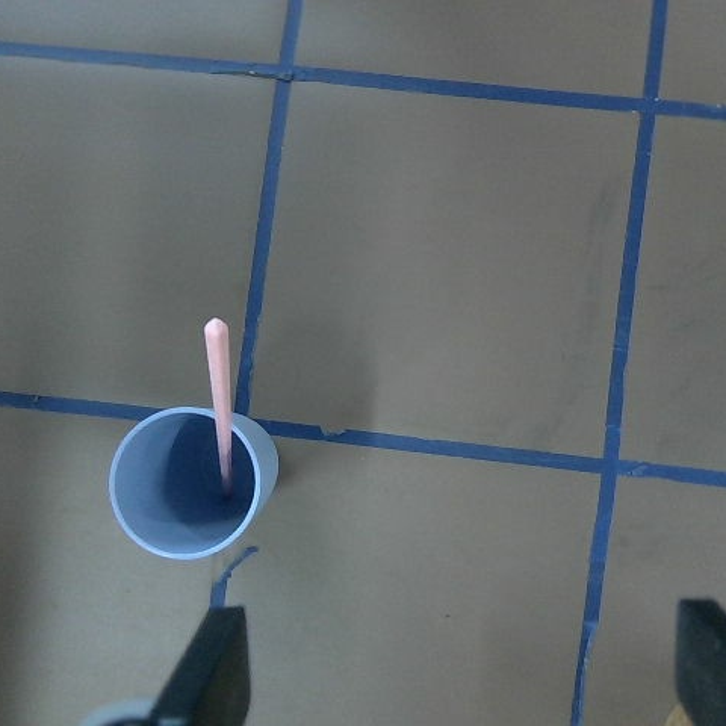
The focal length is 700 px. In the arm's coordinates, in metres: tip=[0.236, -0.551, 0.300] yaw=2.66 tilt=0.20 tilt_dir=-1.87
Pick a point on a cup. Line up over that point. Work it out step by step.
Cup: at (192, 487)
Going straight down, the gripper lands at: (444, 492)
Gap right in the picture: about -0.159 m
Gap up in the picture: about 0.007 m
Picture right, in the arm's axes = (cos(yaw), sin(yaw)) = (cos(2.66), sin(2.66)) = (-0.886, 0.463)
Picture up, in the arm's axes = (-sin(yaw), cos(yaw)) = (-0.463, -0.886)
Move = gap right * picture right + gap up * picture up = -0.159 * (-0.886, 0.463) + 0.007 * (-0.463, -0.886) = (0.138, -0.080) m
New position = tip + move = (0.236, -0.551) + (0.138, -0.080) = (0.374, -0.631) m
Distance to move = sqrt(0.138^2 + (-0.080)^2) = 0.160 m
Lined up already (within 0.02 m)? 0.160 >= 0.02, so no
